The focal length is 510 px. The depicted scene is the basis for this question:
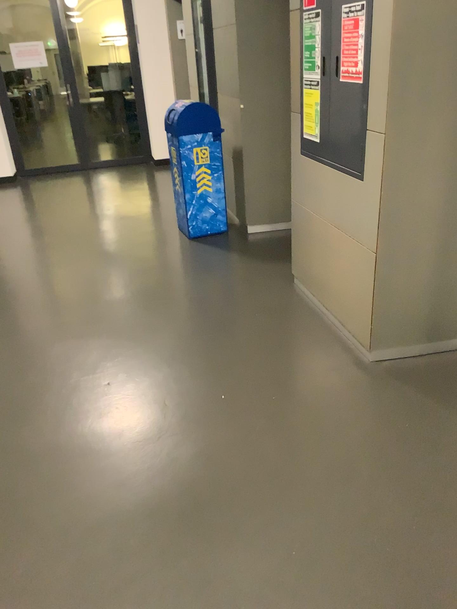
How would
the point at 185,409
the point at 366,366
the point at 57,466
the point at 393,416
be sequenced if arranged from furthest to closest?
1. the point at 366,366
2. the point at 185,409
3. the point at 393,416
4. the point at 57,466

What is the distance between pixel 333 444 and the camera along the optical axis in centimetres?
199

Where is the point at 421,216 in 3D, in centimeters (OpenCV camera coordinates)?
(83, -35, 217)

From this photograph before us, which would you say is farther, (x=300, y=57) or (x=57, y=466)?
(x=300, y=57)

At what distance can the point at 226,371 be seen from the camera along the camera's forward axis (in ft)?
8.24

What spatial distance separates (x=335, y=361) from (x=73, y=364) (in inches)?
53.3

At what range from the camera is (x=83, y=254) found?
13.7 ft

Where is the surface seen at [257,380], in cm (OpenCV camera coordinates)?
(14, 40, 242)

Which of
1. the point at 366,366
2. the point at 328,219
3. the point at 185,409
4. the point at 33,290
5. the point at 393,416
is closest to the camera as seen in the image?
the point at 393,416

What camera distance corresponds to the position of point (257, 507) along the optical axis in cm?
175

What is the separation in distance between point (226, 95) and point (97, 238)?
5.45ft

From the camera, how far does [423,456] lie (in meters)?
1.90

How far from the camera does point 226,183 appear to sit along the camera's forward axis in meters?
4.57

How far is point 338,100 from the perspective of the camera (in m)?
2.34

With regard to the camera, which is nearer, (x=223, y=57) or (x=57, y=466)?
(x=57, y=466)

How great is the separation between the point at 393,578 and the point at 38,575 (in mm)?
1081

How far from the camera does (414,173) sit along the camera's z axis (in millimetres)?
2096

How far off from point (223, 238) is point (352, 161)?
2104 millimetres

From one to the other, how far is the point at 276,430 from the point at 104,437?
0.72m

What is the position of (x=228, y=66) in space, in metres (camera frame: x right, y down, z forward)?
(0.01, -1.79, 3.92)

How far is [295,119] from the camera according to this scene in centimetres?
306

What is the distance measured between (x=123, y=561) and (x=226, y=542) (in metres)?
0.33

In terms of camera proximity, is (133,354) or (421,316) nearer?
(421,316)
